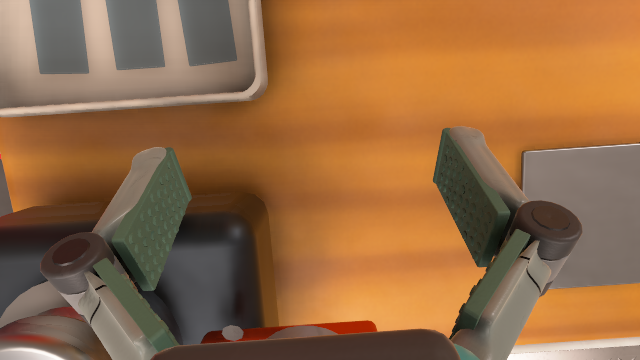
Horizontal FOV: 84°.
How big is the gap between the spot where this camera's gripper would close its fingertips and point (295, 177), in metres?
0.056

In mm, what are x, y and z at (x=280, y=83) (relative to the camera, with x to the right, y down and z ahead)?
(-20, -49, 183)

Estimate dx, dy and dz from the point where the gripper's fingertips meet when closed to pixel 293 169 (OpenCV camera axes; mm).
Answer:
(-10, 1, 54)

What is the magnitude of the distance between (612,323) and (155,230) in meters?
0.251

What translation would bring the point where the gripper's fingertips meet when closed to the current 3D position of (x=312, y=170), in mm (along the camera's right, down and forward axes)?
(0, 2, 54)

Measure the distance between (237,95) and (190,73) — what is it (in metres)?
0.038

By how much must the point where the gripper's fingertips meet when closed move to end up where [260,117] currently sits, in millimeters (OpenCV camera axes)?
(-27, -26, 49)

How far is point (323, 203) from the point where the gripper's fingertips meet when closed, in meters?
0.061

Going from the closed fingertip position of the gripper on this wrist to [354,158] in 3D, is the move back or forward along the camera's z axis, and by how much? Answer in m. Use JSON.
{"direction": "forward", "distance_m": 0.054}

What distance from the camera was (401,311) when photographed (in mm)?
205

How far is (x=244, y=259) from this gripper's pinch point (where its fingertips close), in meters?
0.046

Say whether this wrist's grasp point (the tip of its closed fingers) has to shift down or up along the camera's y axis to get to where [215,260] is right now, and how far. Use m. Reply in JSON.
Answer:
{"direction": "down", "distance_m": 0.037}

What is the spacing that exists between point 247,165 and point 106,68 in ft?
0.275

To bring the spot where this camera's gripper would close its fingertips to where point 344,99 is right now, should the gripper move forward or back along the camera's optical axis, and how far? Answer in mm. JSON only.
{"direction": "forward", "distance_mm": 48}

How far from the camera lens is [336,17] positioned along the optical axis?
0.178 metres

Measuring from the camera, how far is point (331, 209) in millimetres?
194

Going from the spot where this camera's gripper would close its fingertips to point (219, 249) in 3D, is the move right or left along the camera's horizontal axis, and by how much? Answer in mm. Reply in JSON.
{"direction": "left", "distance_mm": 34}

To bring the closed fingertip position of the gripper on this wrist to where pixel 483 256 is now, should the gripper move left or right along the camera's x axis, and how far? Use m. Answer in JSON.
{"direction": "right", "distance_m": 0.052}

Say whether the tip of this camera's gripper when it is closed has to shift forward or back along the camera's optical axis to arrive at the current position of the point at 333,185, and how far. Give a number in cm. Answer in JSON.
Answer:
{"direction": "forward", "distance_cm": 5.6}

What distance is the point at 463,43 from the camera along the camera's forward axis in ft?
0.592
